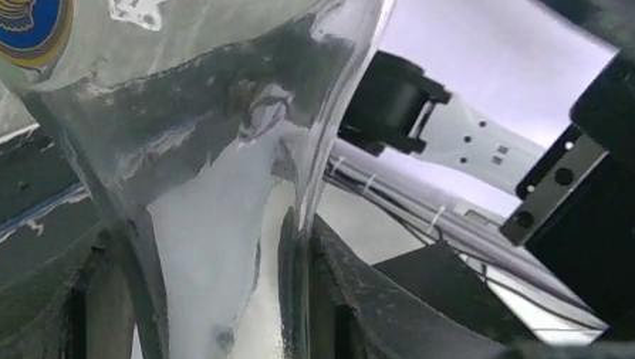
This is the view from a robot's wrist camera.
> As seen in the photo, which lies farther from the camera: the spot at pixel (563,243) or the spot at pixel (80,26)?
The spot at pixel (563,243)
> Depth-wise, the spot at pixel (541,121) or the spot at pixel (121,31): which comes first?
The spot at pixel (121,31)
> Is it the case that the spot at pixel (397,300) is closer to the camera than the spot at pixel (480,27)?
Yep
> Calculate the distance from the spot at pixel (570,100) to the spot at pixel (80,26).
0.781 metres
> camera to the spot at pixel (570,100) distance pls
0.790 metres
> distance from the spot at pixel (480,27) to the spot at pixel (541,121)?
0.143 metres
